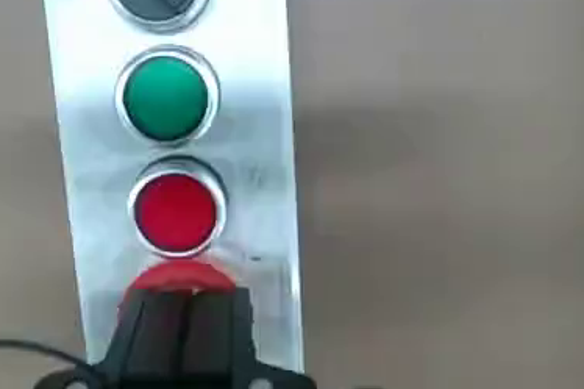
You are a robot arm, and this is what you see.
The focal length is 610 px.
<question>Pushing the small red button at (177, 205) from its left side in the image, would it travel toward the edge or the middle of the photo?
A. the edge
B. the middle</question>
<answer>B.</answer>
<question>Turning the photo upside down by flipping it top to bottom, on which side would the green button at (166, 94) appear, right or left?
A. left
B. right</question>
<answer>A.</answer>
